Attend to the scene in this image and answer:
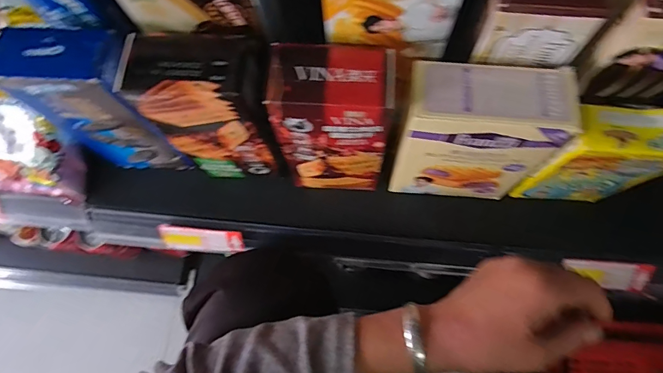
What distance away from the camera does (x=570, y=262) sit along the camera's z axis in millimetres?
422

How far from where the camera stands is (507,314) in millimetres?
280

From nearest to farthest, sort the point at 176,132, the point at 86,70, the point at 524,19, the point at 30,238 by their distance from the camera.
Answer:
the point at 524,19, the point at 86,70, the point at 176,132, the point at 30,238

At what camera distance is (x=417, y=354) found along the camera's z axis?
0.298m

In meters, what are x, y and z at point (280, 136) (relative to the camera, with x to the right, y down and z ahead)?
(-0.042, -0.042, 0.332)

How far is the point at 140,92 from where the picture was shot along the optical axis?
0.292 meters

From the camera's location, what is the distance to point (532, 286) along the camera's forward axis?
0.934 feet

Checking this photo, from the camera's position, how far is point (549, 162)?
34.9 cm

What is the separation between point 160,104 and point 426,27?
20.8cm

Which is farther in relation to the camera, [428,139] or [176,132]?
[176,132]

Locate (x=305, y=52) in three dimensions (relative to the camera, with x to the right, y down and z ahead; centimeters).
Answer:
(-1.9, -9.9, 29.1)

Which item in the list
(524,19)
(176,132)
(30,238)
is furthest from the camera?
(30,238)

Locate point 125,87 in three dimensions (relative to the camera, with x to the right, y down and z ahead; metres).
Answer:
(-0.149, -0.072, 0.292)

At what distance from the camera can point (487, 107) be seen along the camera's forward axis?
0.285m

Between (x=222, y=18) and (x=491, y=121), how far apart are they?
222 millimetres

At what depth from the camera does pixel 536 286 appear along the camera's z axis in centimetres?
28.4

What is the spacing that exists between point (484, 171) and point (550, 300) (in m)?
0.128

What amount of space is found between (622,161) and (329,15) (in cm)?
26.1

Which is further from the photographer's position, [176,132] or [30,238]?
[30,238]

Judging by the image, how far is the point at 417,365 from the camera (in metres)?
0.298

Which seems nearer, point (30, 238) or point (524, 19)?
point (524, 19)

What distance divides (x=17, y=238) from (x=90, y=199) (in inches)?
14.04
